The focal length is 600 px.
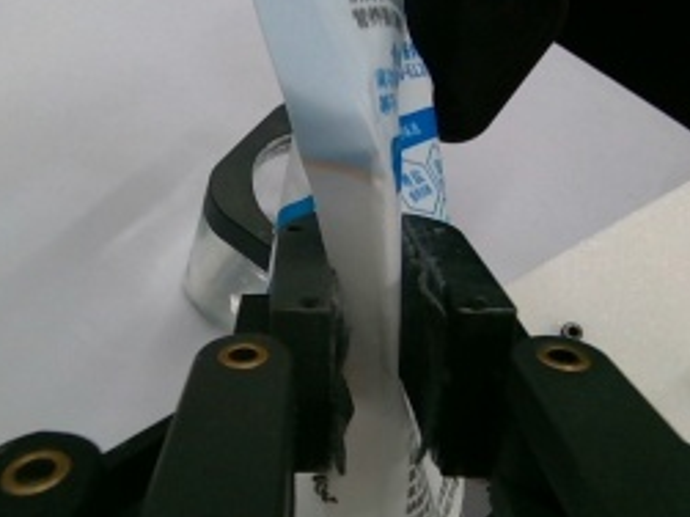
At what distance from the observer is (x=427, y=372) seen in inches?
3.36

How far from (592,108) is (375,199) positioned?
1.403 ft

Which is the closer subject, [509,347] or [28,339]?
[509,347]

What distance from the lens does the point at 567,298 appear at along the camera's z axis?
0.448 ft

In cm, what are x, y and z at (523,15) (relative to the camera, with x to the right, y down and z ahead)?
(6.2, -8.5, 21.2)

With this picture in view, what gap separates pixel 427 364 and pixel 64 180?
0.821 ft

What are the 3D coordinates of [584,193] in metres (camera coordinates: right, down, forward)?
(0.159, -0.043, 0.407)

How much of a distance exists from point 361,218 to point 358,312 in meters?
0.014

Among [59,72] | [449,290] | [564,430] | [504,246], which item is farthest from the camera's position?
[504,246]

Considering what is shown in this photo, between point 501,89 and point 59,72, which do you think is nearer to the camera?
point 501,89

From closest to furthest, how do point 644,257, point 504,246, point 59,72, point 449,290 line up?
1. point 449,290
2. point 644,257
3. point 59,72
4. point 504,246

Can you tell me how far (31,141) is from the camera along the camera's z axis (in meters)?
0.285

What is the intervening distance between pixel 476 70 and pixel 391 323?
0.163 m

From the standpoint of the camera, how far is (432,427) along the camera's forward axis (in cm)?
8.4

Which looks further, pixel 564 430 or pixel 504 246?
pixel 504 246

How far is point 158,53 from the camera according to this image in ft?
1.125

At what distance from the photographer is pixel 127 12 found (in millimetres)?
351

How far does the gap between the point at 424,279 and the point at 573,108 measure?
412 mm

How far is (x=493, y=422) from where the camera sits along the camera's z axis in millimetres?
83

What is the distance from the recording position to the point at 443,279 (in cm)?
8.7

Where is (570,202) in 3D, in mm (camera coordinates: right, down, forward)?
(146, -37, 399)

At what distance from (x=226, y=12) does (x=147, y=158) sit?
0.135 m

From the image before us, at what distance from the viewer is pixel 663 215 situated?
13.8 centimetres
